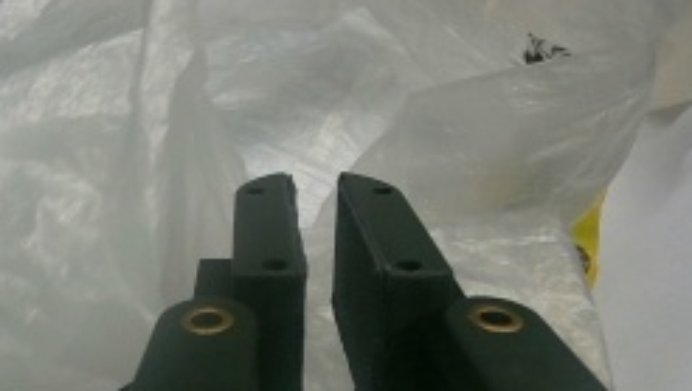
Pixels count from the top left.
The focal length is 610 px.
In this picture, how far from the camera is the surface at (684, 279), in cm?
29.0 cm
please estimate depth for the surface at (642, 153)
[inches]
13.8 in
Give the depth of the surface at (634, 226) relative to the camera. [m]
0.306 m
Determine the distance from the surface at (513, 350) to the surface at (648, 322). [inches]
8.8 in
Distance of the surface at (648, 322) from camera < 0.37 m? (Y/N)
Y
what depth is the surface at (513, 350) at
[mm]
70 mm
